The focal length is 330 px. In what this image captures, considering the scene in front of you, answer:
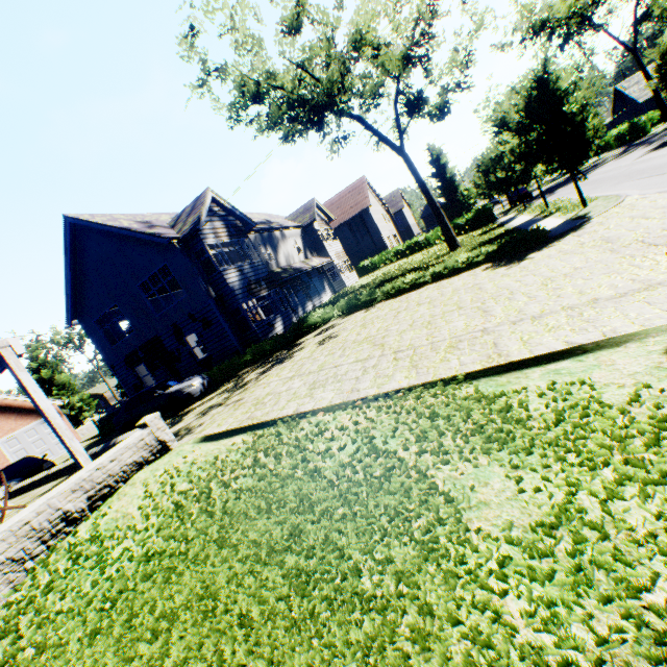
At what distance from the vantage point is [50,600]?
475 cm

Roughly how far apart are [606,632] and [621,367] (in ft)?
10.5

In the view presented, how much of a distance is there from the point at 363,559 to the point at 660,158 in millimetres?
24392

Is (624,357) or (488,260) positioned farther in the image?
(488,260)

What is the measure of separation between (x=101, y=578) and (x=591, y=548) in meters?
6.08

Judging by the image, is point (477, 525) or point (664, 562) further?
point (477, 525)

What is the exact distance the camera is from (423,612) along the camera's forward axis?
8.40ft

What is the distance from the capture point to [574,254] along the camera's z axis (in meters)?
9.48

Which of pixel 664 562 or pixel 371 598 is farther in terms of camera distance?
pixel 371 598

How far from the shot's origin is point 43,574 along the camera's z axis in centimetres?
545

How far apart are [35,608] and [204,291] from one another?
14049 mm

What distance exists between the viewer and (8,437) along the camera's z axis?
22.7m

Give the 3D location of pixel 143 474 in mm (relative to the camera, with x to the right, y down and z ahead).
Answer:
(-4373, 3247, 7668)

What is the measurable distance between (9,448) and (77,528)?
23621mm

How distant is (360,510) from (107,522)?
5.36 meters

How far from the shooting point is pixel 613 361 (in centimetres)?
437

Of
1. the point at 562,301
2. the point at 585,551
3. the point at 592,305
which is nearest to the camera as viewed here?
the point at 585,551

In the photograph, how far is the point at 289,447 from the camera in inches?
231

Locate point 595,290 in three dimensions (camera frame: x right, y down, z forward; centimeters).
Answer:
(509, -84, 647)

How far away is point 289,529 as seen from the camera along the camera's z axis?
3969 mm

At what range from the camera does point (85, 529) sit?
639 cm

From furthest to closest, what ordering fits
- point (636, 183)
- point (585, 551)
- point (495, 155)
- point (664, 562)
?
1. point (495, 155)
2. point (636, 183)
3. point (585, 551)
4. point (664, 562)

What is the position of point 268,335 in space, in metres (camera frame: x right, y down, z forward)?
(-3.58, 0.09, 18.33)
